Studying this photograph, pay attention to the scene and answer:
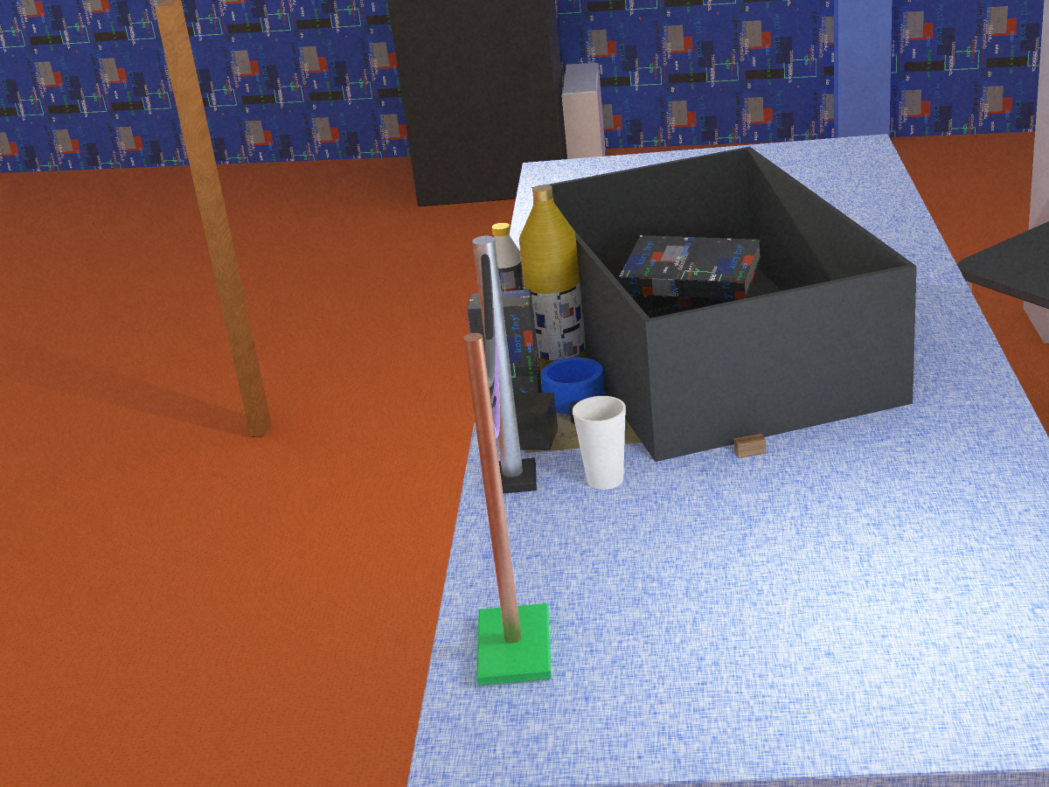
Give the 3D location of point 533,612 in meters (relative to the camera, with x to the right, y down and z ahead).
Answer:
(0.011, 0.264, 1.702)

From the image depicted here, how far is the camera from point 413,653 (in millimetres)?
2768

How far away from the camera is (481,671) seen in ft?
5.296

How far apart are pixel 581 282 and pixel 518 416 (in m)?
0.283

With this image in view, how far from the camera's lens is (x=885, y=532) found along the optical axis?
5.899 feet

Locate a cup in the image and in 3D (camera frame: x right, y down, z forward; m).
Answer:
(601,440), at (0.105, 0.063, 1.912)

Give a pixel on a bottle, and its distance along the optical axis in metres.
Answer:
[552, 280], 2.172 metres

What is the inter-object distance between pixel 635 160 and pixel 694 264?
36.98 inches

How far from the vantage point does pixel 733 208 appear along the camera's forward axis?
253.3 centimetres

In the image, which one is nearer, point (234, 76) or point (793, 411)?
point (793, 411)

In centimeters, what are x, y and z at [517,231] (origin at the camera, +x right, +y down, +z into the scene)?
(-1.5, -32.8, 285.5)

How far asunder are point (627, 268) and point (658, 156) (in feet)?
3.098

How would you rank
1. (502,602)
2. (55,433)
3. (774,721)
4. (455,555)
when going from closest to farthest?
(774,721) → (502,602) → (455,555) → (55,433)

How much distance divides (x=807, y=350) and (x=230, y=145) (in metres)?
4.086

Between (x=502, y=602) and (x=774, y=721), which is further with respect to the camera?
(x=502, y=602)

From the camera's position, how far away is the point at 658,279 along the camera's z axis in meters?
2.257

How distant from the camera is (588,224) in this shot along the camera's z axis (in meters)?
2.474

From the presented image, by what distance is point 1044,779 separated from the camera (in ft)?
4.648

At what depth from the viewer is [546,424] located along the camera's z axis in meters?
2.048
